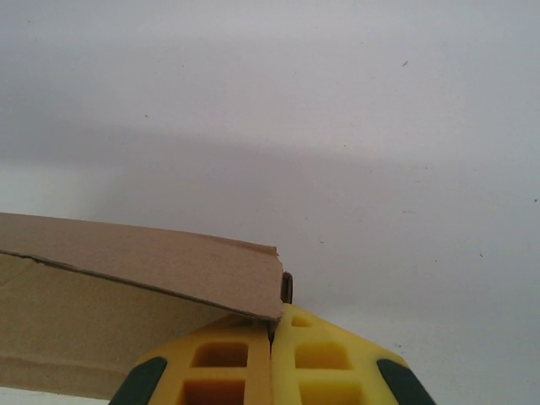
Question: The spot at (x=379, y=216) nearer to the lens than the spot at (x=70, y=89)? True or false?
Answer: True

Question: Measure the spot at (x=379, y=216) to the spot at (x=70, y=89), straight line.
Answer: 0.256 m

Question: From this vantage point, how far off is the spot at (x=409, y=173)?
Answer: 0.222 m

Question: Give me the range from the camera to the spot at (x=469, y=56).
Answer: 0.251 m

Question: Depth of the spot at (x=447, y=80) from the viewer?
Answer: 0.245 m

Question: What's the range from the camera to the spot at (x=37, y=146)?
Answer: 0.245 m

